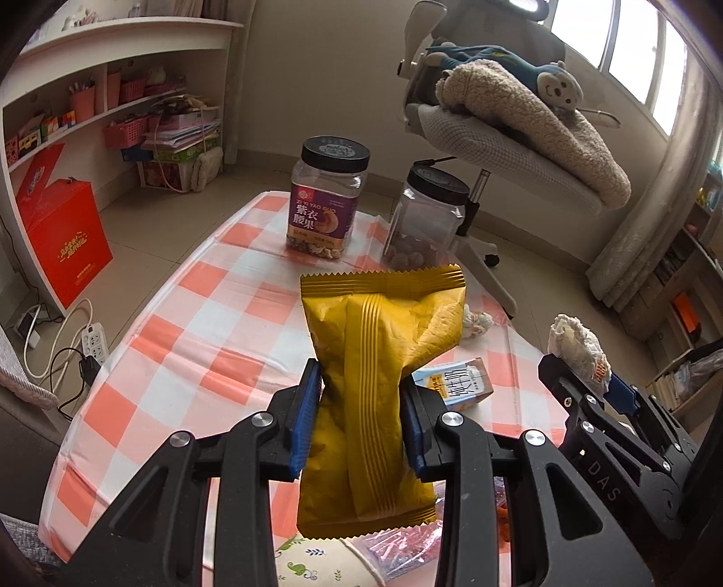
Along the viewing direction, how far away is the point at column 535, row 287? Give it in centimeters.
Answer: It's 100.9 cm away.
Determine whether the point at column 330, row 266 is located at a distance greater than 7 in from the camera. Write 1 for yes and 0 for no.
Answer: 1
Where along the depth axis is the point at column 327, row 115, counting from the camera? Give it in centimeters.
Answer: It's about 99.9 cm away.
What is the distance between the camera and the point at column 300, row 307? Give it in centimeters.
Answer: Approximately 35.0 cm.
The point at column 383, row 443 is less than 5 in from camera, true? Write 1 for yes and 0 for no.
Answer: 1
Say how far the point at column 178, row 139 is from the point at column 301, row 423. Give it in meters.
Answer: Estimated: 1.133 m.
